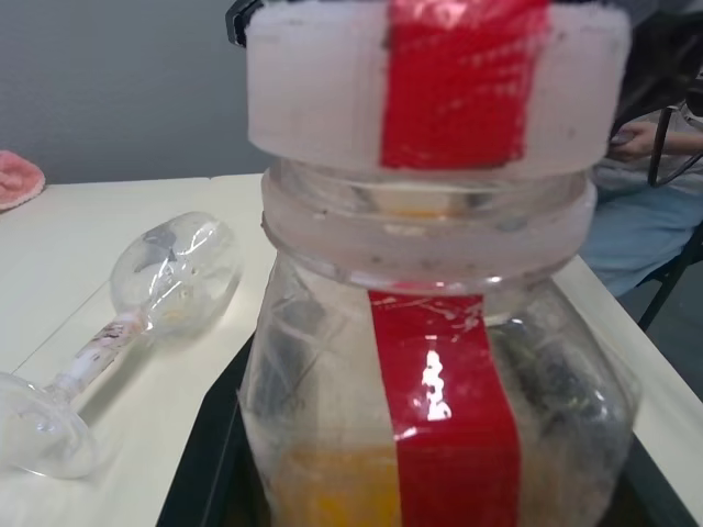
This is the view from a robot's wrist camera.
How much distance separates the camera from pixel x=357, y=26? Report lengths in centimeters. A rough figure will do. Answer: 10 centimeters.
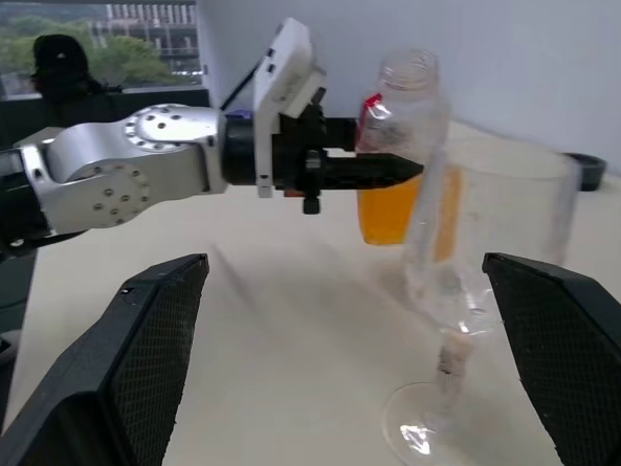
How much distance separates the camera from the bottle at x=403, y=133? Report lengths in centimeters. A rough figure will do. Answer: 29 centimeters.
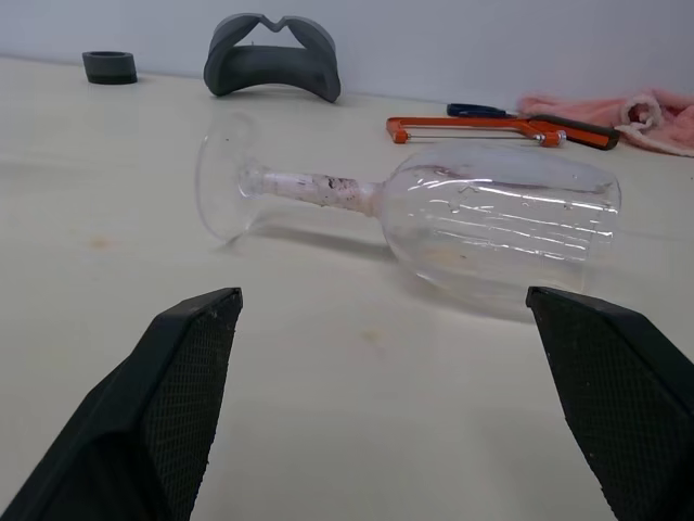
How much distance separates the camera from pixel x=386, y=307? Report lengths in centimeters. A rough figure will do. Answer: 20 centimeters.
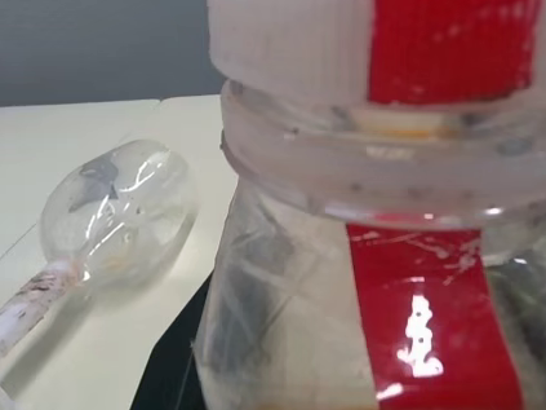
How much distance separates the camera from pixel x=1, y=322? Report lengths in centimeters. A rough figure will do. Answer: 23 centimeters.
